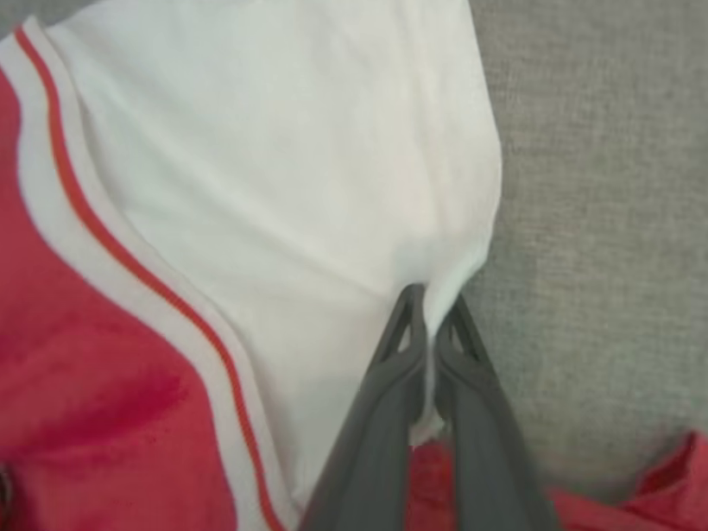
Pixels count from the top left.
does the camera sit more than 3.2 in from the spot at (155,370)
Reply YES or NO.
YES
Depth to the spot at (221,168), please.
4.1 in
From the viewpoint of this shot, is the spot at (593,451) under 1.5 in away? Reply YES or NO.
NO
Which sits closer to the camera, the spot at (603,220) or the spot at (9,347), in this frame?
the spot at (603,220)
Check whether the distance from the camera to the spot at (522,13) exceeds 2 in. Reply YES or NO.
YES
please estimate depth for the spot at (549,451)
3.5 in
